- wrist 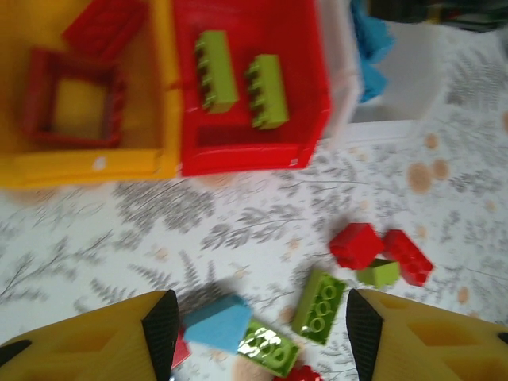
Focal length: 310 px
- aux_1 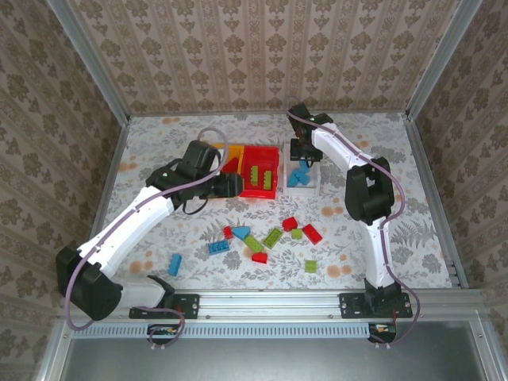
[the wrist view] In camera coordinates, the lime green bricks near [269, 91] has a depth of 28.1 centimeters.
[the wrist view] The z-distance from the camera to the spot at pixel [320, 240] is 32.5 centimeters.
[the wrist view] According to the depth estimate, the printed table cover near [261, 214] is 30.5 centimeters from the camera.
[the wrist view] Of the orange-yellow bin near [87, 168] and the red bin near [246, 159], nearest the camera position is the orange-yellow bin.
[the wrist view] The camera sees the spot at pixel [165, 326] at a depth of 8.3 centimeters.
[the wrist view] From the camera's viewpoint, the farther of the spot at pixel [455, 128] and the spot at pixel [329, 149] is the spot at pixel [455, 128].
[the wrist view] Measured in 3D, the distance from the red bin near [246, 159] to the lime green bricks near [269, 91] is 6.9 centimeters.
